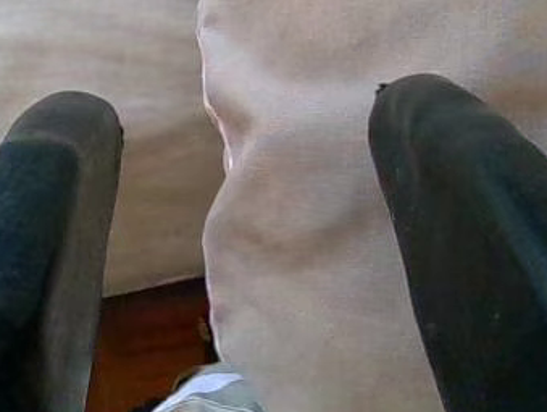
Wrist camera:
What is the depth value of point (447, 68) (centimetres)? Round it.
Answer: That's 13 cm.
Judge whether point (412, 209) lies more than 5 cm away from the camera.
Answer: Yes
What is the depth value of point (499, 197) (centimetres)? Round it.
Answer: About 7 cm.
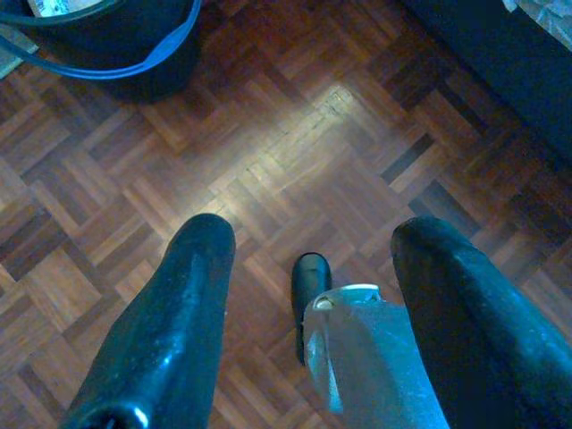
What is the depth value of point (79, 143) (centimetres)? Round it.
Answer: That's 69 cm.
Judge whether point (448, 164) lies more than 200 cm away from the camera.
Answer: No
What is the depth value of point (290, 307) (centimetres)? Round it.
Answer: About 65 cm.
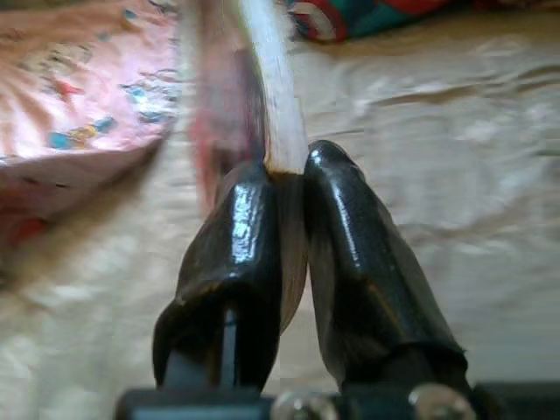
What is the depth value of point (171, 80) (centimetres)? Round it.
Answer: That's 79 cm.
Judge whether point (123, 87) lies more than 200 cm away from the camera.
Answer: No
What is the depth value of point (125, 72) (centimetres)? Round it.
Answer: About 83 cm.
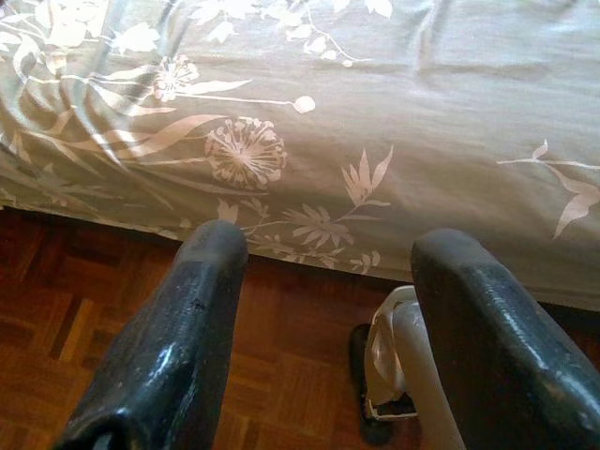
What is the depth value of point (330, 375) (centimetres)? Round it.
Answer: That's 70 cm.
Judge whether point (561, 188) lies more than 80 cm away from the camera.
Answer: No
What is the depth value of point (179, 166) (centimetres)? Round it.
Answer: About 40 cm.
